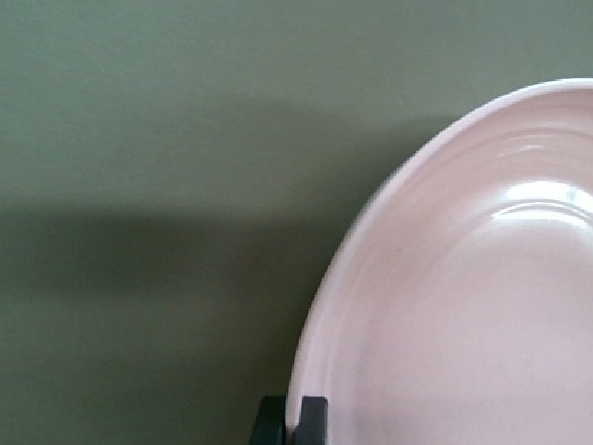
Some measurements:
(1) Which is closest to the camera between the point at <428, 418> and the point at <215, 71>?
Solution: The point at <428, 418>, by the look of it.
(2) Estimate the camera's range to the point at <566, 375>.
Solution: 18.9cm from the camera.
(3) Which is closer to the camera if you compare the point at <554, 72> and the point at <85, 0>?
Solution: That's the point at <85, 0>.
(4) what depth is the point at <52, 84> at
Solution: It's 19.9cm away.
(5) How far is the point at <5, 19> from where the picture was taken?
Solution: About 19.1cm.
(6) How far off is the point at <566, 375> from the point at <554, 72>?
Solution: Best guess: 15.0cm.
